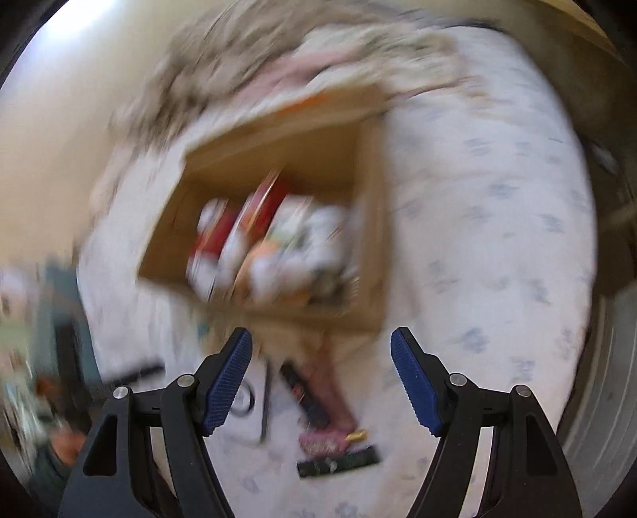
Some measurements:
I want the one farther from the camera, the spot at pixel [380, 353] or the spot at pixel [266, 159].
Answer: spot at pixel [266, 159]
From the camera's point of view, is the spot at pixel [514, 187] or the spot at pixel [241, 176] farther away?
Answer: spot at pixel [241, 176]
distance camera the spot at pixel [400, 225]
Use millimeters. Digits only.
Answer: 233
